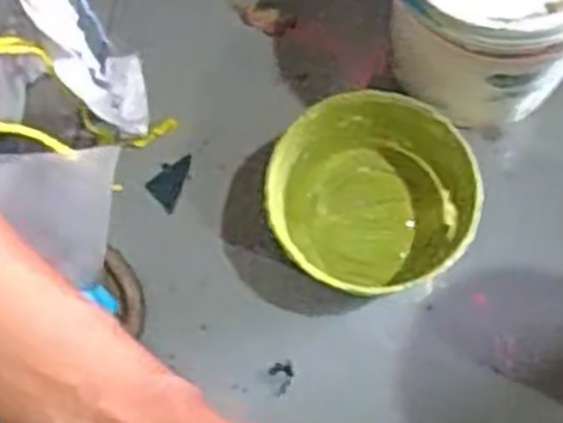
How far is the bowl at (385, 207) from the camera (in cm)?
52.4
